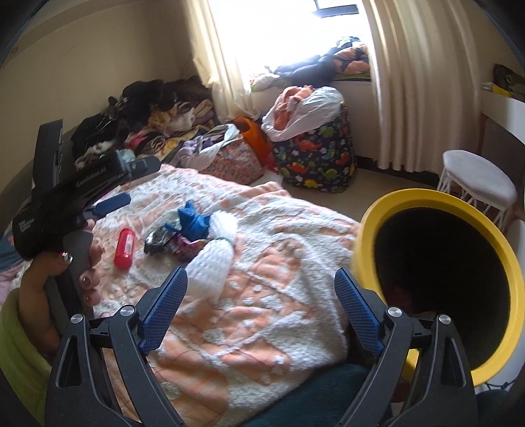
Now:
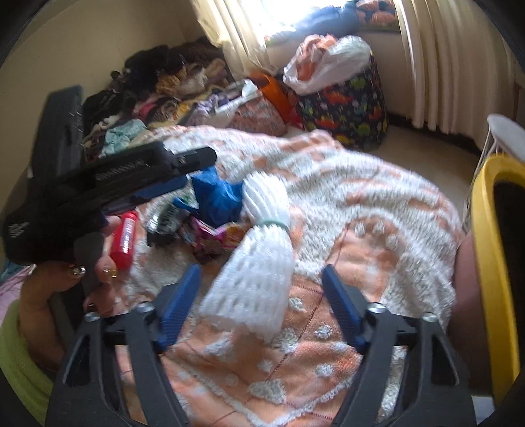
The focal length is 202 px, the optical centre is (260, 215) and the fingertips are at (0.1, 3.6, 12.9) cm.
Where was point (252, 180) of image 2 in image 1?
[215, 214]
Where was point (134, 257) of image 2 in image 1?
[133, 261]
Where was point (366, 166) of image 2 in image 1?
[295, 207]
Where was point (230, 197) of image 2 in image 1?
[201, 224]
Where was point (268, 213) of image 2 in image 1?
[221, 233]
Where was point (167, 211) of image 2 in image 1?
[159, 231]
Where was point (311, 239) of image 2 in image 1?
[248, 251]
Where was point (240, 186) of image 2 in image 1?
[208, 218]
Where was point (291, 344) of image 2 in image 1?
[229, 307]
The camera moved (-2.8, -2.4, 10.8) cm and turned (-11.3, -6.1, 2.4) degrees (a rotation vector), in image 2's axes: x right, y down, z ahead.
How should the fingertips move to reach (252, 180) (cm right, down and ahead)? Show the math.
Match in image 1: (215, 214)
Lens distortion: too large to triangulate
Depth ~ 17.5 cm
Right of the camera = (x - centre x) * depth / focal length = (252 - 260) * 17.5 / 202 = -0.7 cm
Down from the camera = (y - centre y) * depth / focal length = (180 - 215) * 17.5 / 202 = -3.0 cm
Offset = (right, down, depth) - fingertips = (-0.7, -3.0, 17.5) - (0.1, 3.6, 12.9) = (-0.8, -6.6, 4.6) cm
Would the fingertips close on that exact spot? no
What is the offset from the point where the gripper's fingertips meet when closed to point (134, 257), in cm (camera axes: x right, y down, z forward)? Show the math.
Match in image 1: (133, 261)
Lens distortion: too large to triangulate
Depth ~ 20.6 cm
Right of the camera ~ -15.4 cm
Down from the camera ~ 5.1 cm
Offset = (right, down, depth) - fingertips = (-15.4, 5.1, 20.6) - (0.1, 3.6, 12.9) = (-15.5, 1.5, 7.7) cm
Would the fingertips close on that exact spot? no
